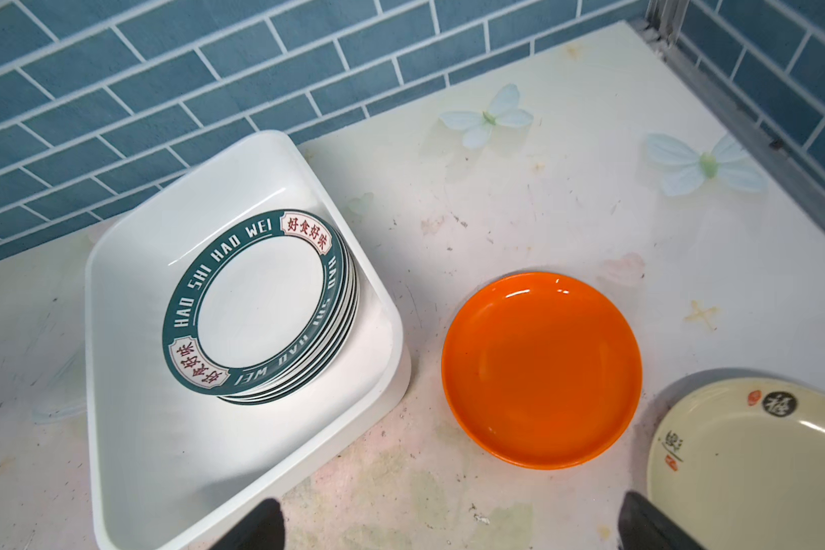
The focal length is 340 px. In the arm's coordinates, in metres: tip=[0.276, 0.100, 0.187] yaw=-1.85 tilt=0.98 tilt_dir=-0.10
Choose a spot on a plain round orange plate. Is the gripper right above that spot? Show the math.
Plain round orange plate: at (539, 368)
Where the gripper would land: (506, 513)
Offset right in the picture ≈ 0.036 m
Offset up in the picture ≈ 0.098 m
Picture right, in the arm's axes = (cos(yaw), sin(yaw)) = (cos(-1.85), sin(-1.85)) = (-0.276, -0.961)
Picture up, in the arm's axes = (-sin(yaw), cos(yaw)) = (0.961, -0.276)
Move = offset right × picture right + offset up × picture up = 0.036 × (-0.276, -0.961) + 0.098 × (0.961, -0.276) = (0.084, -0.062) m
Target = tip + move = (0.276, 0.100) + (0.084, -0.062) = (0.360, 0.038) m
Length of the move = √(0.084² + (-0.062)²) = 0.104 m
Lined up (within 0.02 m)? 0.104 ≥ 0.02, so no
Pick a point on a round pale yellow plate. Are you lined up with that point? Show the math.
Round pale yellow plate: at (771, 472)
Where the gripper would land: (506, 513)
Offset right in the picture ≈ 0.174 m
Offset up in the picture ≈ 0.021 m
Picture right, in the arm's axes = (cos(yaw), sin(yaw)) = (cos(-1.85), sin(-1.85)) = (-0.276, -0.961)
Picture up, in the arm's axes = (-sin(yaw), cos(yaw)) = (0.961, -0.276)
Move = offset right × picture right + offset up × picture up = 0.174 × (-0.276, -0.961) + 0.021 × (0.961, -0.276) = (-0.028, -0.173) m
Target = tip + move = (0.276, 0.100) + (-0.028, -0.173) = (0.248, -0.073) m
Length of the move = √((-0.028)² + (-0.173)²) = 0.175 m
Lined up (within 0.02 m)? 0.175 ≥ 0.02, so no
